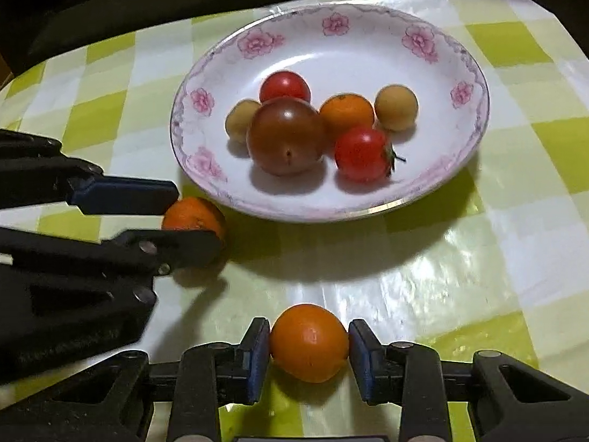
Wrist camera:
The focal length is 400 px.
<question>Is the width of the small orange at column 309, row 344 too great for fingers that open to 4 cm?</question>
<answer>nope</answer>
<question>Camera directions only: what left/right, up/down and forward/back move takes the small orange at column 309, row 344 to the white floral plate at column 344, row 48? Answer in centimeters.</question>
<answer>right 2.4 cm, then up 16.6 cm, then forward 12.5 cm</answer>
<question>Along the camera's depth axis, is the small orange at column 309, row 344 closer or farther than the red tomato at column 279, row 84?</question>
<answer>closer</answer>
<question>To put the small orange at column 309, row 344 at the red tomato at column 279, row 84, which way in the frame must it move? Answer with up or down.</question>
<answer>up</answer>
